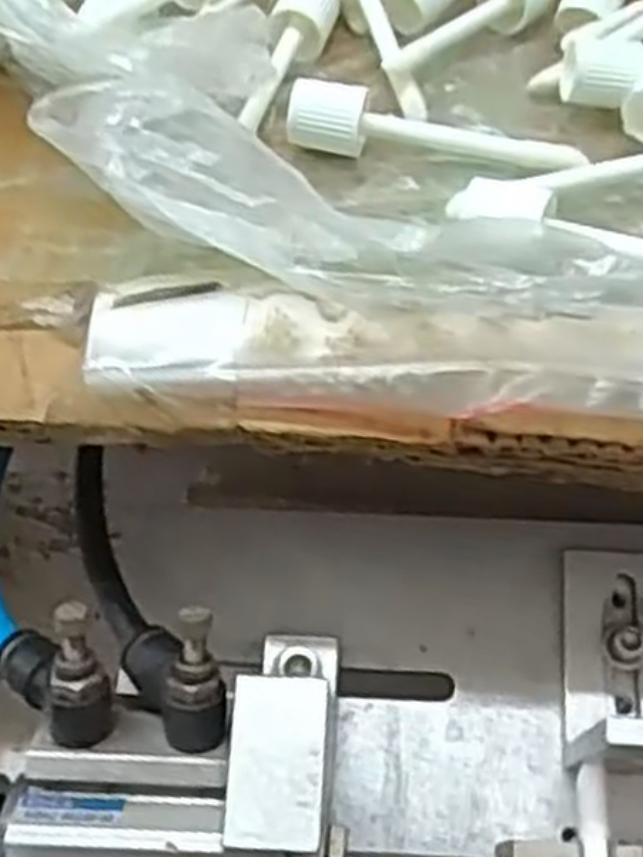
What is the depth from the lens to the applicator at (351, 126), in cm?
30.1
